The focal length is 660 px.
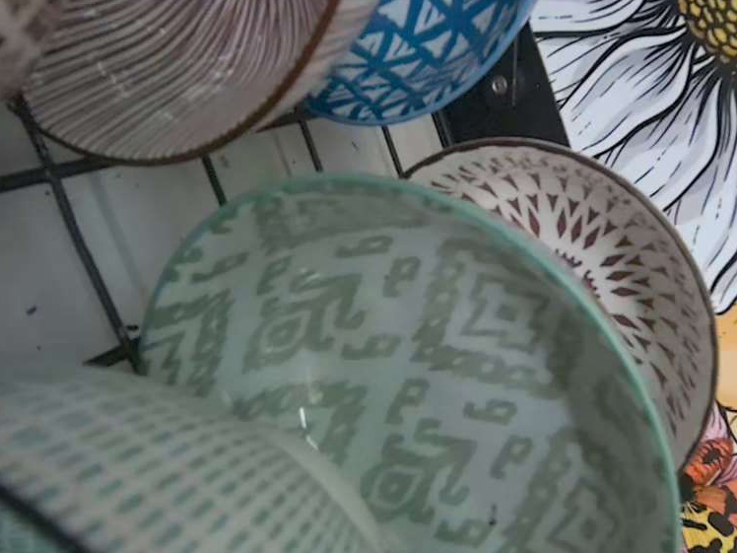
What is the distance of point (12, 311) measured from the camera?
0.15 metres

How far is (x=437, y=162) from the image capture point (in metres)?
0.18

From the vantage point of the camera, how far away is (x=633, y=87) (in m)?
0.33

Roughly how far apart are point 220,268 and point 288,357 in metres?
0.04

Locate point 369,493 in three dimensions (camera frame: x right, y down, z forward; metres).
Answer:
(0.002, 0.056, 0.184)

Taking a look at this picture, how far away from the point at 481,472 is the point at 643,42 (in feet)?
0.80

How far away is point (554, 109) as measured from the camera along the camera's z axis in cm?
22.1

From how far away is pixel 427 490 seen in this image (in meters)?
0.18

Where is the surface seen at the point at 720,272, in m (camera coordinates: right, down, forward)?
(0.192, -0.001, 0.330)

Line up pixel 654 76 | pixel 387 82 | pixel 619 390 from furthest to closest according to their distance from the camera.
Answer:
pixel 654 76 > pixel 387 82 > pixel 619 390

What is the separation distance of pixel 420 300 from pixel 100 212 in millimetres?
74

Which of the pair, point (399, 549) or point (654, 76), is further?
point (654, 76)

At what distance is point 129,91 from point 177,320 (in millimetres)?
47

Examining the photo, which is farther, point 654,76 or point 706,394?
point 654,76

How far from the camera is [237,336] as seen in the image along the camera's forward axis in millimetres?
166

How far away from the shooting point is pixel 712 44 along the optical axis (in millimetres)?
299

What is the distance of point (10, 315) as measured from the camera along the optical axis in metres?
0.15

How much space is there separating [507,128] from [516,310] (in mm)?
94

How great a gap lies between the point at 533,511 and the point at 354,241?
0.253ft

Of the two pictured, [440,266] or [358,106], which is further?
[358,106]

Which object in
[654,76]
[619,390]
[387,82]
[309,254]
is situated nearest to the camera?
[619,390]

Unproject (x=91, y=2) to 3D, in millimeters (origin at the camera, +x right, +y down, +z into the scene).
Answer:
(-59, -57, 164)

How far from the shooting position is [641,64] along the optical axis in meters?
0.33
